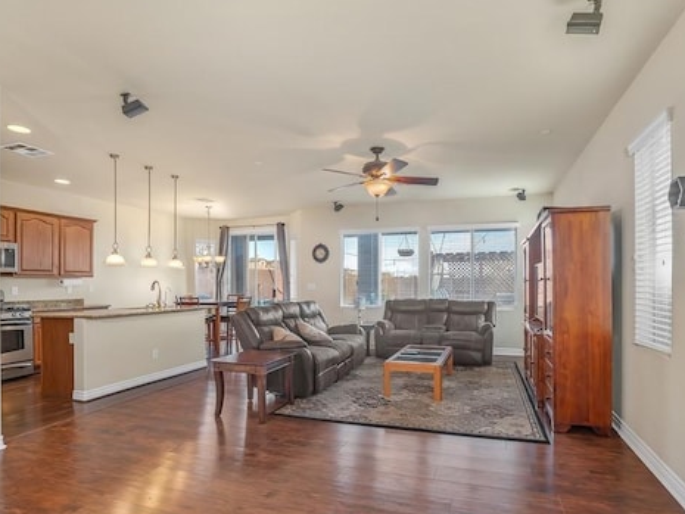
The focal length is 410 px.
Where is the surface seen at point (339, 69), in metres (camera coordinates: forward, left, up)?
(3.05, 0.01, 1.34)

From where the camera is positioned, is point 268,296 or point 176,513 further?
point 268,296

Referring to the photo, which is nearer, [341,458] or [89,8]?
[89,8]

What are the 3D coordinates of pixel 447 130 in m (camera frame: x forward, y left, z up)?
(4.16, -1.05, 1.25)

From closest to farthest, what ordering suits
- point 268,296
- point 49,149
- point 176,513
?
point 176,513
point 49,149
point 268,296

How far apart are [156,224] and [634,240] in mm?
8572

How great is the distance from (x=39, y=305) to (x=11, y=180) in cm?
191

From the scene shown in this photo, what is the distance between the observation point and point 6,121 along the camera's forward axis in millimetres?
4152

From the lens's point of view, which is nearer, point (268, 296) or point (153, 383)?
point (153, 383)

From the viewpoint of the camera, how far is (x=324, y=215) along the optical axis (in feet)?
27.9

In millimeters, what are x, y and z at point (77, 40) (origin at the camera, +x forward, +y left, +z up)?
(2780, 1674, 1363)

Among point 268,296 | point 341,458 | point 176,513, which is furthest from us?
point 268,296

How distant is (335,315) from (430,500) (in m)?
6.03

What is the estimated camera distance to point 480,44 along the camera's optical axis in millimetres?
2697

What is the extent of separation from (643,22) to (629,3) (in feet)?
0.80

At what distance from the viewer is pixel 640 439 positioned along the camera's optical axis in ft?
9.35

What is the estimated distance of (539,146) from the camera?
15.1 ft

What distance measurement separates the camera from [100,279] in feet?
25.3

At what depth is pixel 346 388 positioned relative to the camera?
481cm

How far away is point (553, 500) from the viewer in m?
2.30

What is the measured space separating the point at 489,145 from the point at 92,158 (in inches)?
187

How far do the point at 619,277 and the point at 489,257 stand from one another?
404cm

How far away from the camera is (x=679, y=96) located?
94.3 inches
